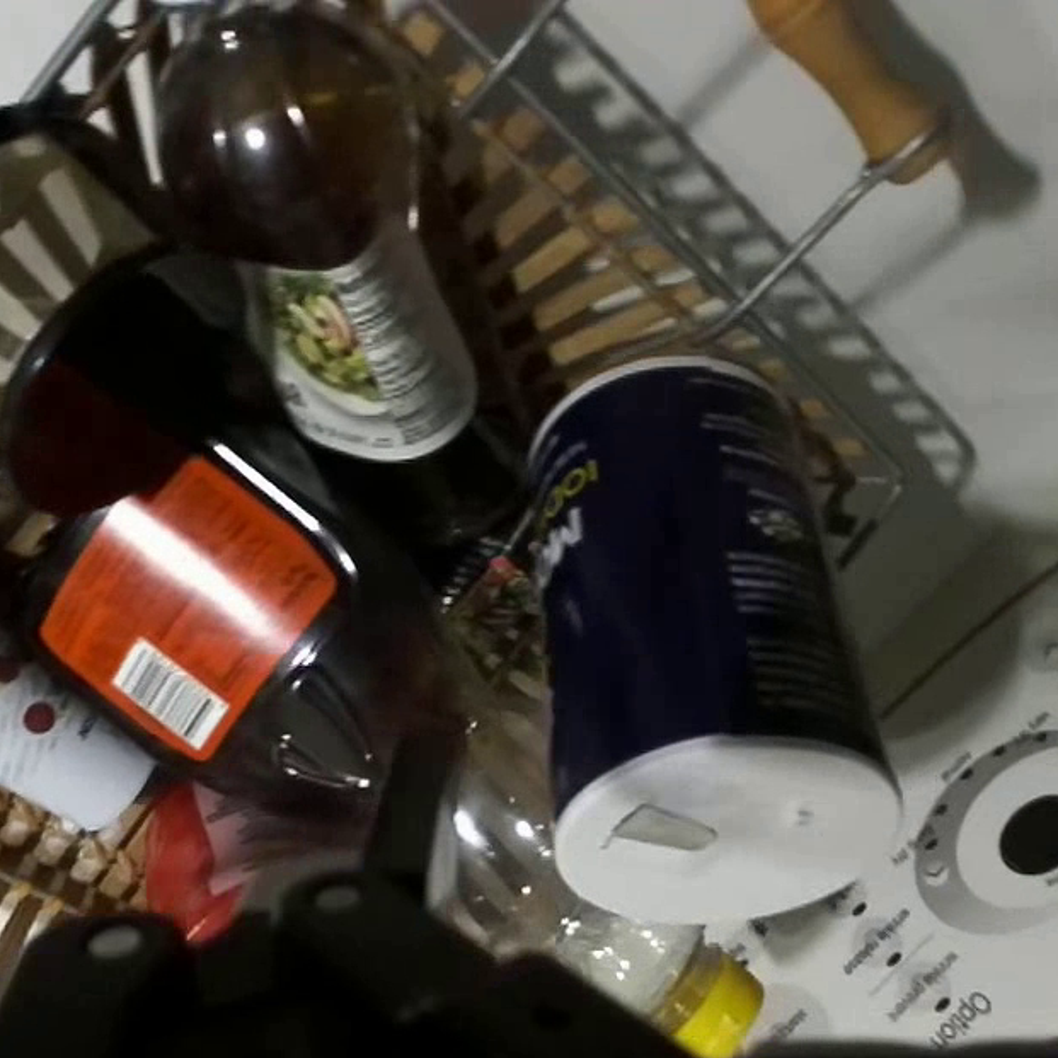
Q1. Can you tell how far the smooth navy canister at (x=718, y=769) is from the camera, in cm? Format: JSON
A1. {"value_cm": 28.6}

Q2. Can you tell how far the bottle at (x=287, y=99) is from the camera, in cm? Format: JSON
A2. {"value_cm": 28.9}

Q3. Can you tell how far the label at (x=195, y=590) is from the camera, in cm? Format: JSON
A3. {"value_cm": 34.0}

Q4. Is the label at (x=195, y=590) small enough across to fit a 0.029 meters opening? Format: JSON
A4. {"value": false}

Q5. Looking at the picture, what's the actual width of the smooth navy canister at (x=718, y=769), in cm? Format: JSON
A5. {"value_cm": 7.4}

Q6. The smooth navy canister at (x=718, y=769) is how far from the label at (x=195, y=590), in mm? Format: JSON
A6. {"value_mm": 152}

